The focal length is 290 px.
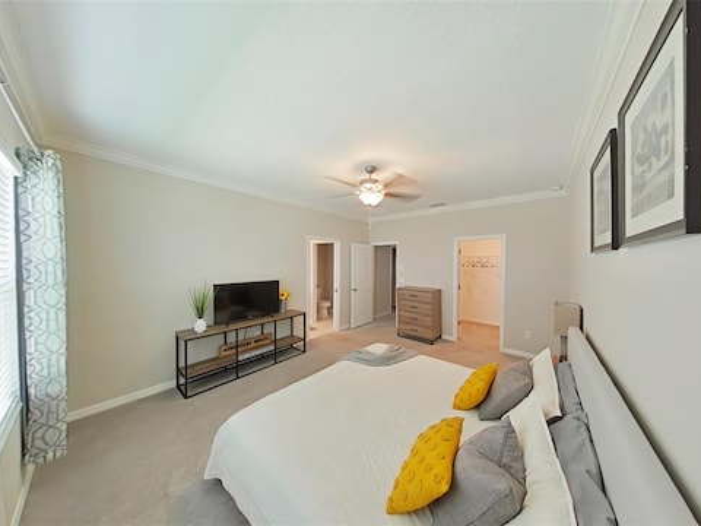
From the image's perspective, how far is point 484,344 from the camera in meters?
4.63

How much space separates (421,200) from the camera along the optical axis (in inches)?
175

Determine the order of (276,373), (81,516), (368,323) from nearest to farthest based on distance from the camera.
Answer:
(81,516) < (276,373) < (368,323)

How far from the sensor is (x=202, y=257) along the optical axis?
3.57 m

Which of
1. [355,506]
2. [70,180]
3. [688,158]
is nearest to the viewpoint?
[688,158]

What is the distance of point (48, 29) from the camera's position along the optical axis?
141 cm

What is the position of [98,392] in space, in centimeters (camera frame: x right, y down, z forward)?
(-232, 121, 288)

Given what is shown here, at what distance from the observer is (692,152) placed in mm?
609

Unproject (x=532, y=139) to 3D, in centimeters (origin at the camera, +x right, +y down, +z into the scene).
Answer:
(152, -102, 225)

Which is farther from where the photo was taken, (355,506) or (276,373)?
(276,373)

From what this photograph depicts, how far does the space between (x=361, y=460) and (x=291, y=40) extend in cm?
205

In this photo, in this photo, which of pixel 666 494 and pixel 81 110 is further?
pixel 81 110

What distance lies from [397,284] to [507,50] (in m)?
4.57

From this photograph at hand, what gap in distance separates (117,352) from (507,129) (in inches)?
160

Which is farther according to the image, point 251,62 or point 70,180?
point 70,180

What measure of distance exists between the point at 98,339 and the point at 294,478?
265 centimetres

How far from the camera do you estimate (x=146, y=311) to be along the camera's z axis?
319 cm

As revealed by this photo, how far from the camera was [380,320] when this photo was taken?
6.34m

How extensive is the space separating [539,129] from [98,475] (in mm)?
3936

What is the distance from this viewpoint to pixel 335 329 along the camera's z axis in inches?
218

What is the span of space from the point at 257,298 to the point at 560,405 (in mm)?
3530

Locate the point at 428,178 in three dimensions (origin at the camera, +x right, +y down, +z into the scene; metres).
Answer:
(0.94, -0.98, 3.29)

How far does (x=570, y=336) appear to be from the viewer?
215cm
